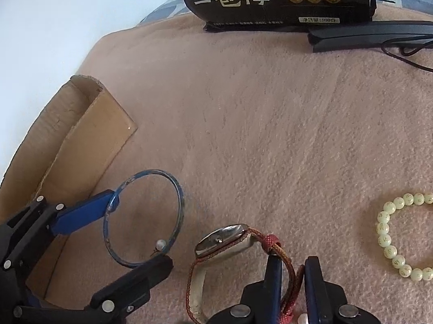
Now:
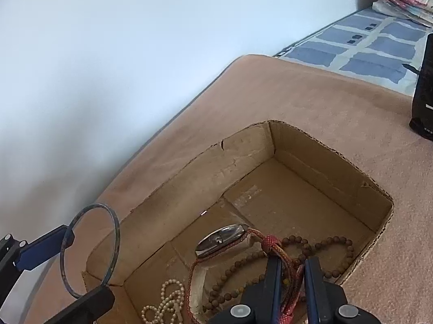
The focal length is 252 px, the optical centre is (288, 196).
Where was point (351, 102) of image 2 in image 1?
[161, 36]
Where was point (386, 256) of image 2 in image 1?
[139, 141]
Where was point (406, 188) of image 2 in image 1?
[176, 79]
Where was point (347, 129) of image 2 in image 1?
[148, 57]
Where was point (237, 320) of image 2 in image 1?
on the gripper
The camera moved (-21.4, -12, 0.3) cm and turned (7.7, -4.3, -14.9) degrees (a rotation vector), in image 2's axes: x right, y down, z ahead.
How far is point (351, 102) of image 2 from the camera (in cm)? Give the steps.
Same point in image 1: (161, 36)
Lens distortion: too large to triangulate
Depth by eye ≈ 36.1 cm
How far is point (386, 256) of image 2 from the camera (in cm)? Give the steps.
Same point in image 1: (139, 141)
Lens distortion: too large to triangulate
Depth by eye ≈ 23.0 cm
